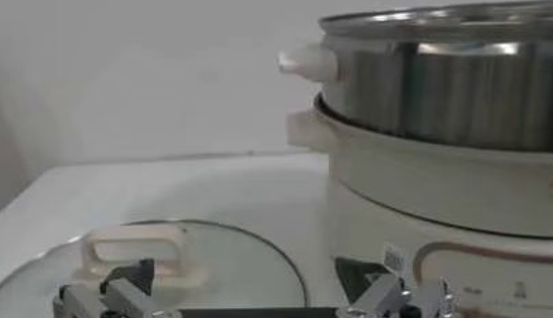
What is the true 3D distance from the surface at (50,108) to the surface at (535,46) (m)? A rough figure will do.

0.67

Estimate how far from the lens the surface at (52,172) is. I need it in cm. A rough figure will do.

68

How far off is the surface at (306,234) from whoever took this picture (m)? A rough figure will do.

0.50

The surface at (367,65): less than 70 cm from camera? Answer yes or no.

Yes.

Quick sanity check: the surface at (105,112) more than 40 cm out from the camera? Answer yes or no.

Yes.

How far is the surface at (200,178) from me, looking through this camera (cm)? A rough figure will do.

65

